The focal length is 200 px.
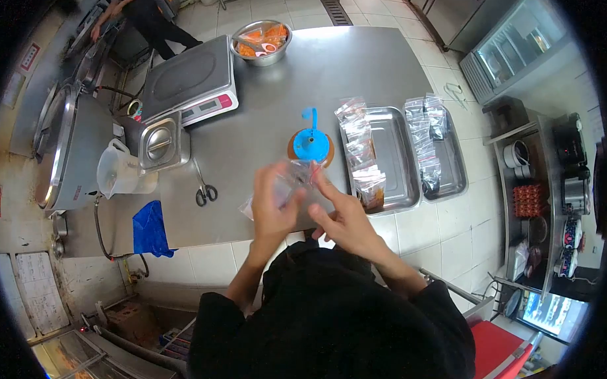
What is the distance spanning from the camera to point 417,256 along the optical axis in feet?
4.347

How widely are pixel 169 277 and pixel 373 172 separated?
5.727 feet

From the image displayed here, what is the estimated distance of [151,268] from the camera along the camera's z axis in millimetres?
1287

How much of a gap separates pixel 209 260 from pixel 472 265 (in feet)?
7.399

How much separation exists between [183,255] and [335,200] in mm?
1481

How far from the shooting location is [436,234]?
132.4 centimetres

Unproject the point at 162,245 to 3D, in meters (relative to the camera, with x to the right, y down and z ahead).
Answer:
(-0.501, 0.201, 0.578)

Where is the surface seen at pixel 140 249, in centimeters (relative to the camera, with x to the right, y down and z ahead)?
(-64.0, 23.8, 58.1)

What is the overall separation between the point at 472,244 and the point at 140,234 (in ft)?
7.439

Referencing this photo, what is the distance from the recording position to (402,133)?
1.715 feet

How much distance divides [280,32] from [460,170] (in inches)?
28.33

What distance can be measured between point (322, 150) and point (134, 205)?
831mm

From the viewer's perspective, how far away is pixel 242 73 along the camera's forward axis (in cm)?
58.9

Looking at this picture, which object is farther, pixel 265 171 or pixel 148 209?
pixel 148 209

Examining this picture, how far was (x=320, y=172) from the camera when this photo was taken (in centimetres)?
28.9

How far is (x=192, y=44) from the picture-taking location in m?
1.331

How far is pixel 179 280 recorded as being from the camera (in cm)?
134.2

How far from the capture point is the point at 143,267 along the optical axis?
127.3 centimetres

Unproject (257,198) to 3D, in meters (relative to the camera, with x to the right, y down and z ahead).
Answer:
(-0.067, 0.013, 0.293)
